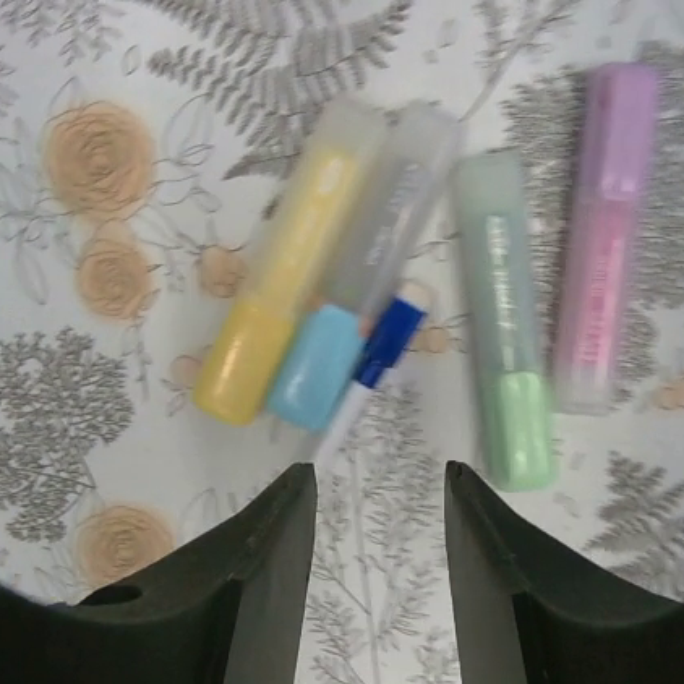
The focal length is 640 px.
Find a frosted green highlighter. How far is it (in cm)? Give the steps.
Pixel: (490, 187)
Opposite edges: (485, 155), (525, 489)
Size in pixels = sqrt((525 - 485)**2 + (489 - 155)**2) = 336 px
Real size ~ 11.6 cm
Depth = focal length * real size / size in pixels = 640 * 11.6 / 336 = 22.1 cm
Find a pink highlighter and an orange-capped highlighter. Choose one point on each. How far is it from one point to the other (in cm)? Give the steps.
Pink highlighter: pixel (619, 89), depth ~ 20.3 cm
Orange-capped highlighter: pixel (328, 179), depth ~ 21.0 cm
Difference across the image ~ 9.8 cm
Depth difference = 21.0 - 20.3 = 0.7 cm
Distance = sqrt(difference across the image**2 + depth difference**2) = sqrt(9.8**2 + 0.7**2) = 9.8 cm
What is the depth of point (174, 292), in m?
0.231
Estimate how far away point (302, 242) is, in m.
0.213
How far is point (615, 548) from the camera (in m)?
0.246
